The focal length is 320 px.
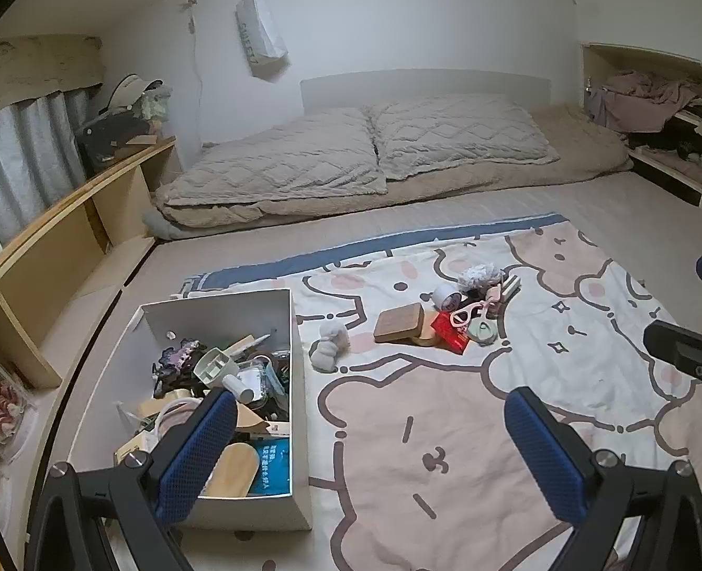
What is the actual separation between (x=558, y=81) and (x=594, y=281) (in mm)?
1279

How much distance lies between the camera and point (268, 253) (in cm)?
79.4

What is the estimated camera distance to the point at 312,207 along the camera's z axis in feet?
3.021

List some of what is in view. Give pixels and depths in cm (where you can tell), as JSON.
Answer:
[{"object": "small grey plush toy", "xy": [328, 346], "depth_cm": 45.7}, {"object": "white box", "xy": [298, 412]}, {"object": "cartoon-print blanket", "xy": [450, 464], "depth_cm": 30.5}]

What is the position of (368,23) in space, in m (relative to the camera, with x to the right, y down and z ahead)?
(0.050, -1.029, 0.947)

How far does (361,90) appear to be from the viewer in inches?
43.53

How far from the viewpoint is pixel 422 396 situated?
0.391 meters

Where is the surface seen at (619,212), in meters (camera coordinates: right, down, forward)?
(0.824, -0.238, 0.720)

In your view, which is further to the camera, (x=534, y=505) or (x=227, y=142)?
(x=227, y=142)

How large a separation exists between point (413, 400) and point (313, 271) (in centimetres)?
36.1

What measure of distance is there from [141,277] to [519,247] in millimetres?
962

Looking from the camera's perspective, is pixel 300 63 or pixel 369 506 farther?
pixel 300 63

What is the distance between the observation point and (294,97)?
1096 millimetres

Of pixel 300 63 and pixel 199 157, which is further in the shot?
pixel 199 157

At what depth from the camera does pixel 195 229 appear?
0.915m

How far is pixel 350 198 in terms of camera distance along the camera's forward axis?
0.926 metres

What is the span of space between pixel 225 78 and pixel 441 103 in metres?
0.838

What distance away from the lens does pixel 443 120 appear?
969 millimetres
